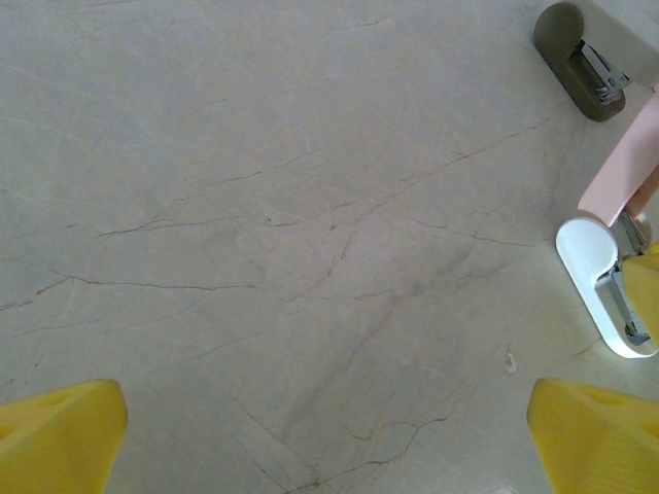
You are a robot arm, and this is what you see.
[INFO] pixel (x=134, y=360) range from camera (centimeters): 12.6
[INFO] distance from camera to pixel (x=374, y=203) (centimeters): 16.7
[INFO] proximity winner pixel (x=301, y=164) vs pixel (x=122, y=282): pixel (x=122, y=282)
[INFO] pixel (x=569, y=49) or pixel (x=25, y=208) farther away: pixel (x=569, y=49)
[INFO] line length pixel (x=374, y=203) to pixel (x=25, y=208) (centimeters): 12.4
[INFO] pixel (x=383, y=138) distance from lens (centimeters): 17.8
